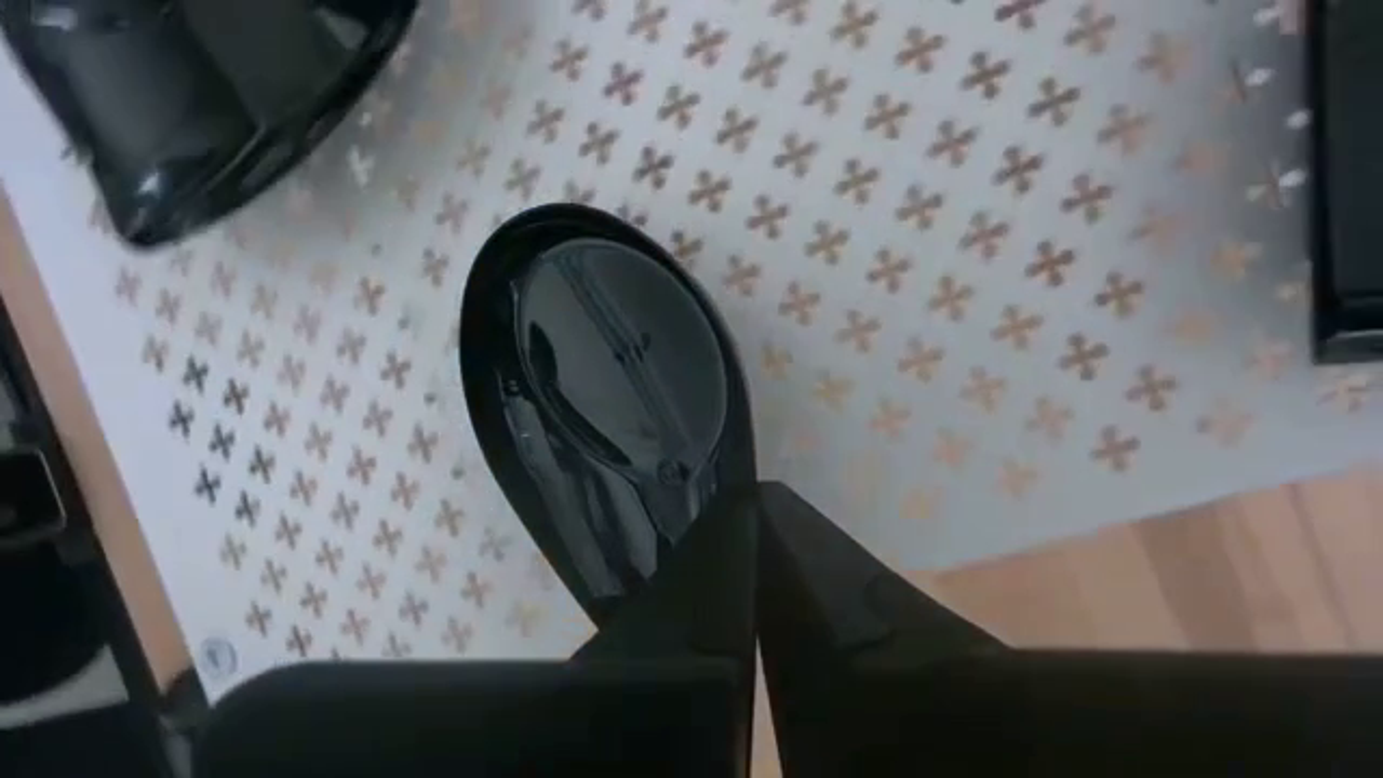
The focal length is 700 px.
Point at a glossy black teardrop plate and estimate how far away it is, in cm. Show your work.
Location: (601, 377)
Opposite edges: (490, 466), (717, 315)
Span in the image = √((717 - 490)² + (466 - 315)²) = 273 px
True span ≈ 4.6 cm
Depth = focal length · true span / span in the image = 700 · 4.6 / 273 = 11.8 cm
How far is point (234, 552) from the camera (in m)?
0.153
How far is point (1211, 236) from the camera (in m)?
0.106
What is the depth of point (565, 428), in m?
0.115
